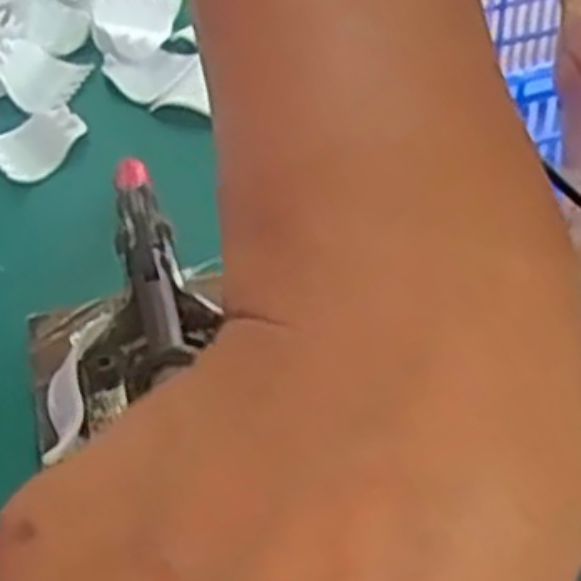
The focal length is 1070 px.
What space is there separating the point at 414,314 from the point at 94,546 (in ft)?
0.19

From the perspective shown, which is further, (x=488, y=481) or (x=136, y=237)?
(x=136, y=237)

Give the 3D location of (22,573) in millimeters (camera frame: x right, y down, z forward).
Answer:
(-39, 41, 151)

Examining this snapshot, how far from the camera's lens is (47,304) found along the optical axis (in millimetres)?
399

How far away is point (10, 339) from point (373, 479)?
26.6 cm

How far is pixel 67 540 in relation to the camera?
0.15 meters

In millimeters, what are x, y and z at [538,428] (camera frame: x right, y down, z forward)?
(35, 20, 160)

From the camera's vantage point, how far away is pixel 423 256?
16.4 cm

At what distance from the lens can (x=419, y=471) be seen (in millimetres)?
151

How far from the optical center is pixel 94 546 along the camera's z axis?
15.0cm

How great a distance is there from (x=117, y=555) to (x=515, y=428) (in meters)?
0.06

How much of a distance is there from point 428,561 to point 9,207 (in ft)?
1.09

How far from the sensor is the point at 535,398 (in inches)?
6.33

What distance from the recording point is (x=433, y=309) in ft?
0.53

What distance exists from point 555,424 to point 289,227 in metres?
0.05

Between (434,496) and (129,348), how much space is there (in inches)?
8.18

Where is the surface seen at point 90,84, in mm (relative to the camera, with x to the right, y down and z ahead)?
(-93, -96, 496)

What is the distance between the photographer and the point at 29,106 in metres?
0.49

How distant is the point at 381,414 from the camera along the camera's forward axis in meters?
0.15
